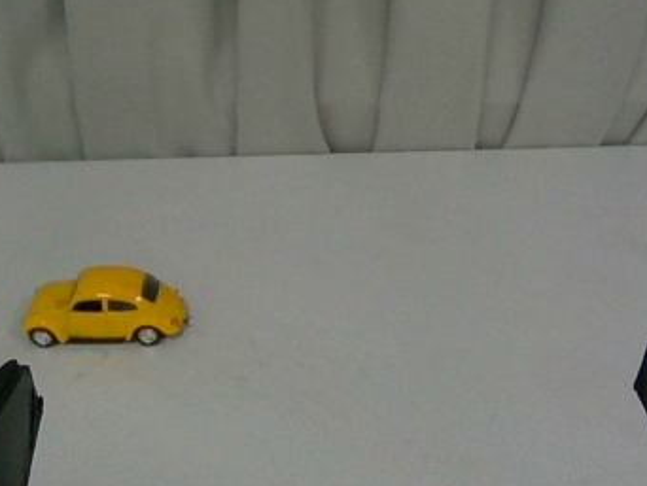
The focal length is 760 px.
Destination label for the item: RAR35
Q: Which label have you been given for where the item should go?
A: Label RAR35
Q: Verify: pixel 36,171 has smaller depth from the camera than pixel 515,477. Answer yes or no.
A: no
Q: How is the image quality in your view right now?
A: The picture is a little soft and grainy, with dull, even lighting.
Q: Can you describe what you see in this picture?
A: A small yellow toy car sits on a plain pale surface in front of a grey pleated curtain, with dark gripper tips at the lower edges.
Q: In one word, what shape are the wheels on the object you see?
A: Round
